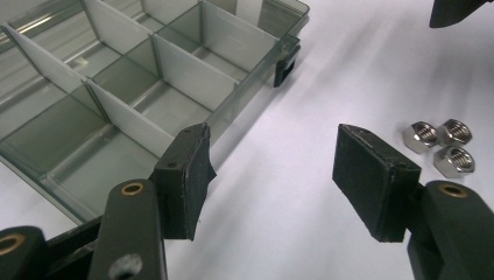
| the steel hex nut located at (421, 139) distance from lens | 7.3 in |
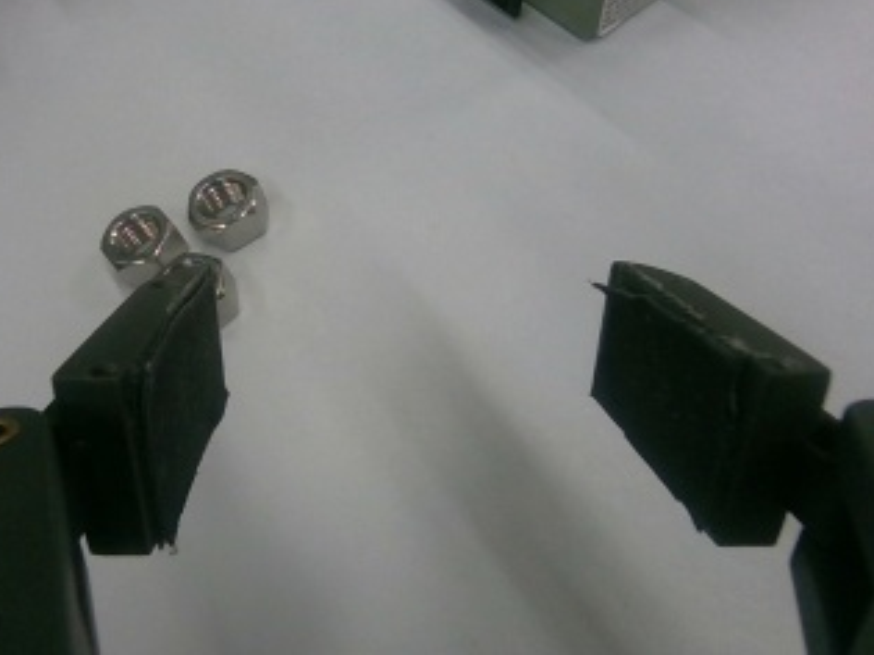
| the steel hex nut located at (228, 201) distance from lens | 7.1 in |
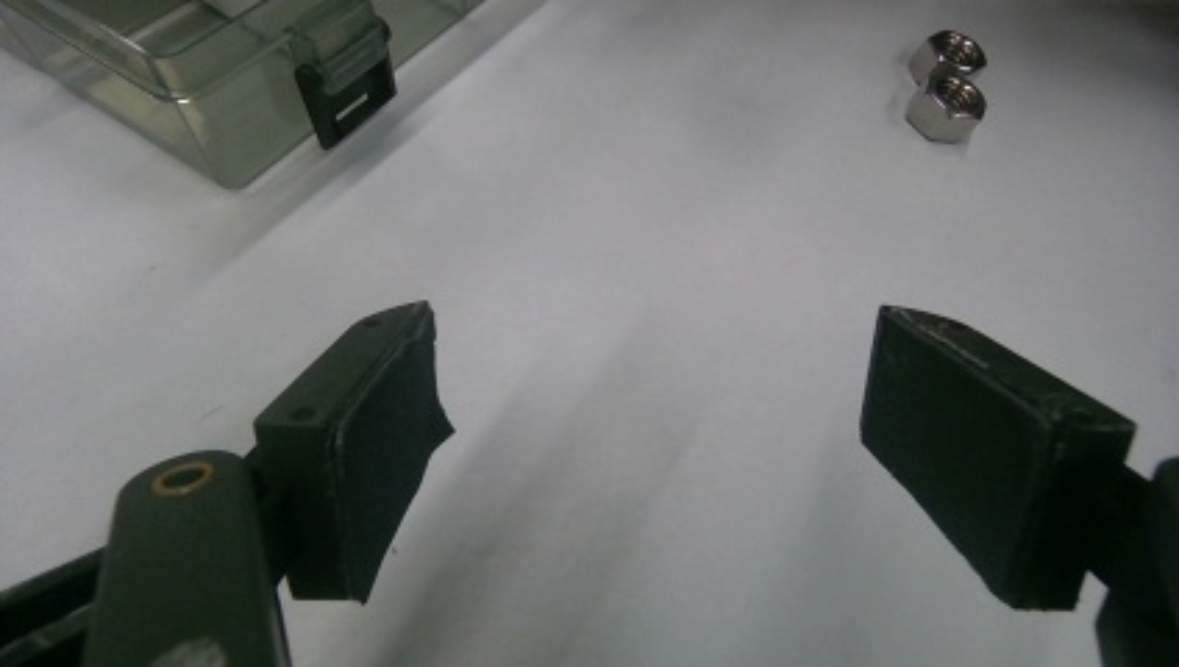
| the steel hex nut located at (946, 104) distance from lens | 7.9 in |
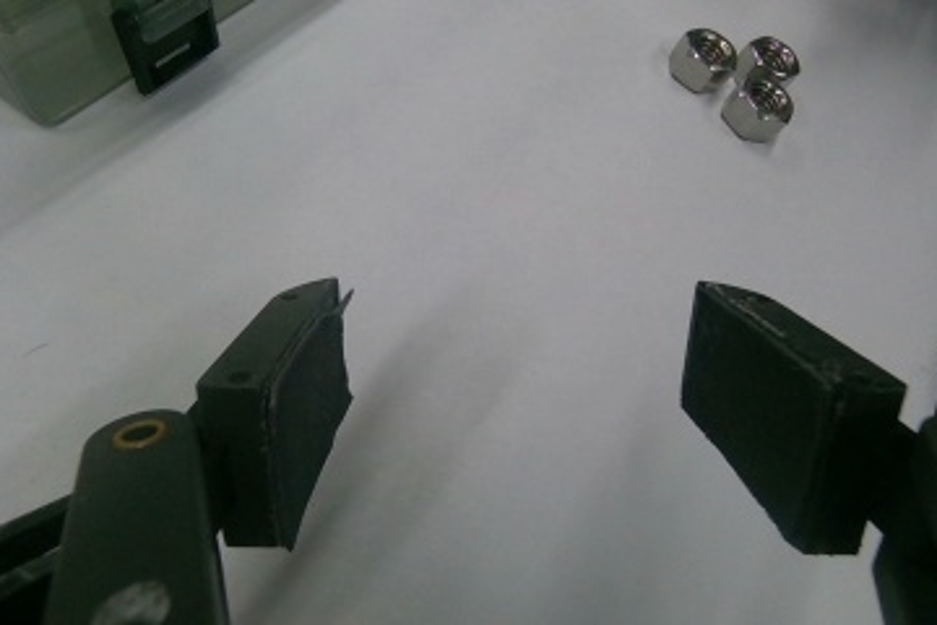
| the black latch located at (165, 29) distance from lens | 5.4 in |
